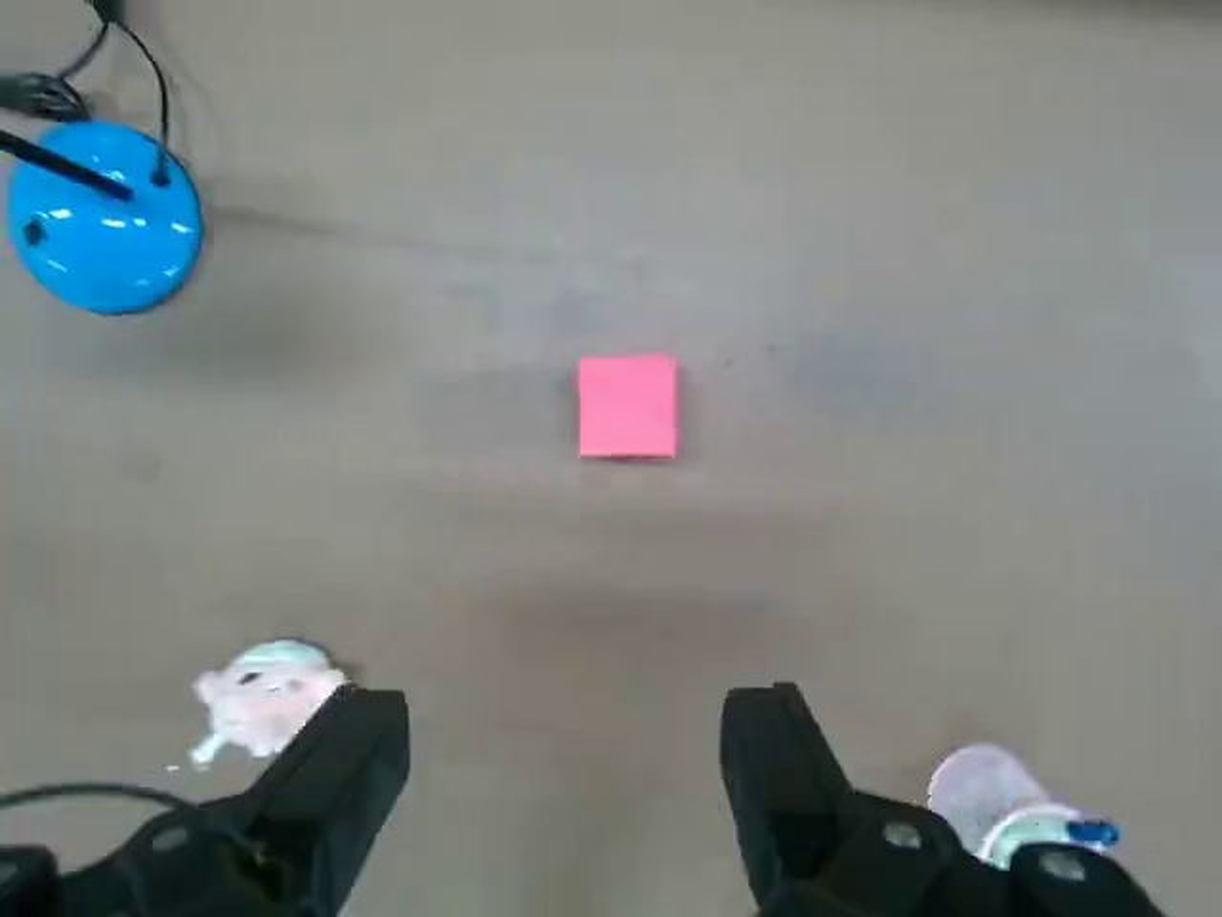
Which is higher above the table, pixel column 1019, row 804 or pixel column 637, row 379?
Pixel column 637, row 379.
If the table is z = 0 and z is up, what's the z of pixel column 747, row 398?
0.0 cm.
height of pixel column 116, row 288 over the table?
2.1 cm.
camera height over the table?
58.1 cm.
